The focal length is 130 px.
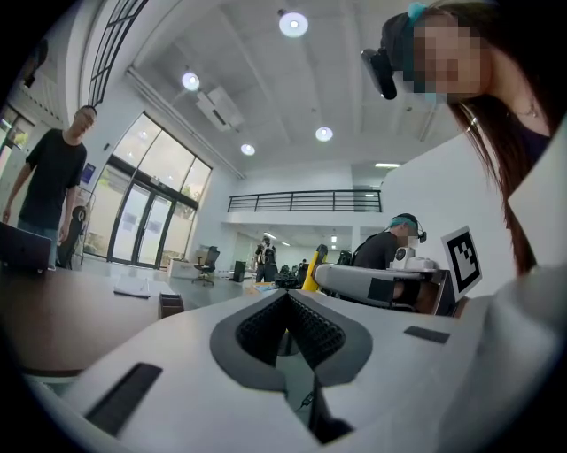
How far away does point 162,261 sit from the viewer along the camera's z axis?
10.427 feet

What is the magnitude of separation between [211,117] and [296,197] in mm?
3792

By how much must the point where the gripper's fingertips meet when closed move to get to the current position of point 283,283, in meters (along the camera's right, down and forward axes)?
(-0.019, 0.578, 1.247)

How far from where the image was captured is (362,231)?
12.018 ft

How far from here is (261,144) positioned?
16.195 ft

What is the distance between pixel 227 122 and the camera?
133.92 inches

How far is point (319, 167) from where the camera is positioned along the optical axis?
4.531 meters

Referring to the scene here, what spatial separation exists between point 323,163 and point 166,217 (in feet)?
18.298

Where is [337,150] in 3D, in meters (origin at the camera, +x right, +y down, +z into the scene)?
(1.964, -2.749, 4.398)

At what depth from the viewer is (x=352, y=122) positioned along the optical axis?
11.927 ft

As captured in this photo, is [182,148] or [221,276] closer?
[182,148]

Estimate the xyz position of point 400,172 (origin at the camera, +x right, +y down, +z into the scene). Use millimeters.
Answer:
(2516, -1128, 2255)

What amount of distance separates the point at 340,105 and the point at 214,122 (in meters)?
3.992

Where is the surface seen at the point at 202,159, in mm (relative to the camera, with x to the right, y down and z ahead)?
(-3128, -2474, 4303)

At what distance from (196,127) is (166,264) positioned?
4549mm

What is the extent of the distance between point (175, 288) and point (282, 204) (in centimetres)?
385.5

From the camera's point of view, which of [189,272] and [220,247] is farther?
[220,247]

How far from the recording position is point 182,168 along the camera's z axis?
3634 mm

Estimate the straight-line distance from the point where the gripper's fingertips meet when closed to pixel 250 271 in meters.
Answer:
7.125

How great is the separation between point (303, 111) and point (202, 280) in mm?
6237

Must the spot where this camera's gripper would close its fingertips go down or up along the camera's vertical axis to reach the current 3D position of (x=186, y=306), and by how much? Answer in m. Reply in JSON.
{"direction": "down", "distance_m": 1.222}

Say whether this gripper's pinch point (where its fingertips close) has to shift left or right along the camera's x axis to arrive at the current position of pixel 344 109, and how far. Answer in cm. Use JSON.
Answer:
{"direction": "right", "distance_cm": 188.2}

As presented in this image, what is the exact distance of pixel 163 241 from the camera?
3222mm

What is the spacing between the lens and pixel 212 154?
4394 mm

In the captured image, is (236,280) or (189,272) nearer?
(189,272)
